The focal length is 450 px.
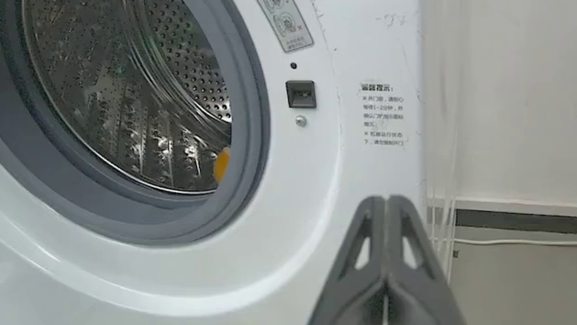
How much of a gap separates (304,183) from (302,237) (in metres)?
0.056

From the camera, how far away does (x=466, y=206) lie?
0.893 metres

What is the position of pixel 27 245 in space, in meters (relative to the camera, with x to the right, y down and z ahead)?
(-0.310, 0.103, 0.598)

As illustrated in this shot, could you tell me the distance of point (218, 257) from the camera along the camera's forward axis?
484 millimetres

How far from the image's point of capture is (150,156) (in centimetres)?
61.7

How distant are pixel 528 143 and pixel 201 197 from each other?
0.618 meters

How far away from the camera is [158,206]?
0.566 metres

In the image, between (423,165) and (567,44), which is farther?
(567,44)

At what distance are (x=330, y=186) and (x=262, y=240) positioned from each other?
0.345ft

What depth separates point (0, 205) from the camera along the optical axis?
59.4 centimetres

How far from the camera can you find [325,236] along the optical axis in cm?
39.6

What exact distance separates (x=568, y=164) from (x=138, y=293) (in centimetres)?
76.1

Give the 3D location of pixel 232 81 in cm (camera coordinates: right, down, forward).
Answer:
(-4.3, -6.5, 39.0)

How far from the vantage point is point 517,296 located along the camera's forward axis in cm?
73.4

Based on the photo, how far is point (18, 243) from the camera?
59.7 centimetres

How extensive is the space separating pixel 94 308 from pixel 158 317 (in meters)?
0.094

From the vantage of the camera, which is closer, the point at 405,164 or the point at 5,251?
the point at 405,164

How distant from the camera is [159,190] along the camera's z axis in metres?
0.595

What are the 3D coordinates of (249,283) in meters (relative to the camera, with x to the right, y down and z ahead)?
(-0.041, 0.127, 0.479)

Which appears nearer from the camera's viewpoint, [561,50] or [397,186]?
[397,186]

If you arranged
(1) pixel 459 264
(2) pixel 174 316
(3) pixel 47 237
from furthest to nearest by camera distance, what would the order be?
1. (1) pixel 459 264
2. (3) pixel 47 237
3. (2) pixel 174 316

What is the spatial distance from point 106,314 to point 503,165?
2.346 ft

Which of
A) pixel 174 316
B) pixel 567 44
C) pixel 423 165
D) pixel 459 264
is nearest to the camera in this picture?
pixel 423 165
